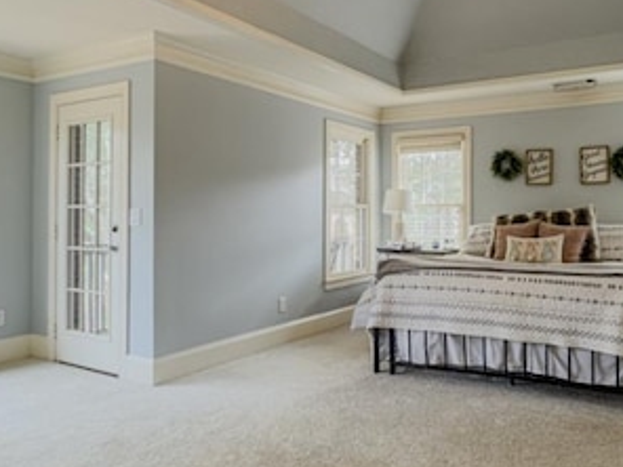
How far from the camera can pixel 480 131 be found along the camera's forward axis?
614cm

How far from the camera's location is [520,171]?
587cm

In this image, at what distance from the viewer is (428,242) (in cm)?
647

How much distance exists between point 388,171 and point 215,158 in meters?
2.73

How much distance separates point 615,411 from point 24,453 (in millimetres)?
3217

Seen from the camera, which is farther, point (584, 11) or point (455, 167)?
point (455, 167)

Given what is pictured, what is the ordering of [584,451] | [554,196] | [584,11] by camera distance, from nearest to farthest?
[584,451] → [584,11] → [554,196]

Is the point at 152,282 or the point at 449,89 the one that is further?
the point at 449,89

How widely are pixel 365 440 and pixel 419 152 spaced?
4232 millimetres

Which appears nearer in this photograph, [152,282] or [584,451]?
[584,451]

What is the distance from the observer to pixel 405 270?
4.16 metres

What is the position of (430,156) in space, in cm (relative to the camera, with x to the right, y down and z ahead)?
(143, -91, 653)

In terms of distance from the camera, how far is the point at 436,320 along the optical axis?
3872 mm

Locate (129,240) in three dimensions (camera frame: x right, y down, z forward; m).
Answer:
(-1.28, 0.04, 4.35)

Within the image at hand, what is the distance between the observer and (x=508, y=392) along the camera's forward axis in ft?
12.0

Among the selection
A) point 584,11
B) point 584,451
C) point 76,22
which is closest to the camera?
point 584,451

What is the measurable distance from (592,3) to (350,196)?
3.10 m

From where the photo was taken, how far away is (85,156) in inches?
189

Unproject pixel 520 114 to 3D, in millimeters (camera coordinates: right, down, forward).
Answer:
(2287, -1287, 5873)

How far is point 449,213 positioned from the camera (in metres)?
6.42

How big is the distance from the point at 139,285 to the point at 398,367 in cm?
197

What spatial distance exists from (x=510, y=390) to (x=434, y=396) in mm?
524

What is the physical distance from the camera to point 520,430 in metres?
3.03
